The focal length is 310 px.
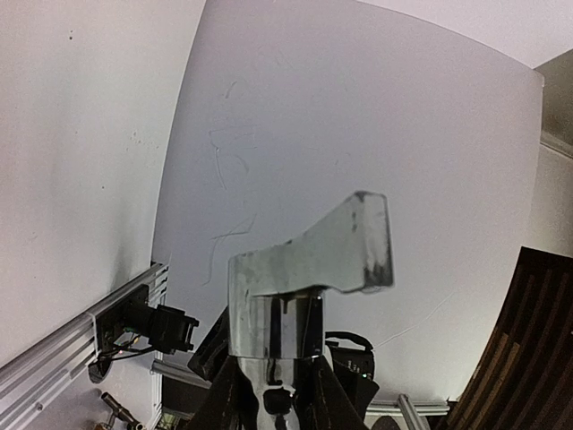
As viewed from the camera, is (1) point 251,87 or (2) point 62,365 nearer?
(2) point 62,365

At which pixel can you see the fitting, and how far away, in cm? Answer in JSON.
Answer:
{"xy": [309, 260], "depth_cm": 6.6}

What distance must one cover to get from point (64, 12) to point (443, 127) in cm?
76.6

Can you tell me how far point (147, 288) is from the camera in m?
0.623

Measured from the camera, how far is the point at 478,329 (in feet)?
2.273

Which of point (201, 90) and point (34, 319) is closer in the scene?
point (34, 319)

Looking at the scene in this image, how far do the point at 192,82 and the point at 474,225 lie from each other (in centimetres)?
78.2

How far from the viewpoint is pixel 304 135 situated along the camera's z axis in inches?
26.50

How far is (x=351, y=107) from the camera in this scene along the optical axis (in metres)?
0.661

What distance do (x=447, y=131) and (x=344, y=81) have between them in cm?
27.9

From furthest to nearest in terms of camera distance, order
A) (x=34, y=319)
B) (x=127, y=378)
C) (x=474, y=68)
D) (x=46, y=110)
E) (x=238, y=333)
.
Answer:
(x=474, y=68), (x=127, y=378), (x=34, y=319), (x=46, y=110), (x=238, y=333)

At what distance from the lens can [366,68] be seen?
649 mm

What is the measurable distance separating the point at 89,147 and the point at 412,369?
90.2 cm

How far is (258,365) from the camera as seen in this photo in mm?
74

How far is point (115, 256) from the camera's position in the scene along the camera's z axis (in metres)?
0.506

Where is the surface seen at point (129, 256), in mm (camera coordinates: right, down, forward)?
(-302, 94, 562)

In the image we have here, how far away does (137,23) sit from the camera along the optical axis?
389 millimetres

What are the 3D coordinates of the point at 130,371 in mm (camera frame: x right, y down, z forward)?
(-351, 381, 594)
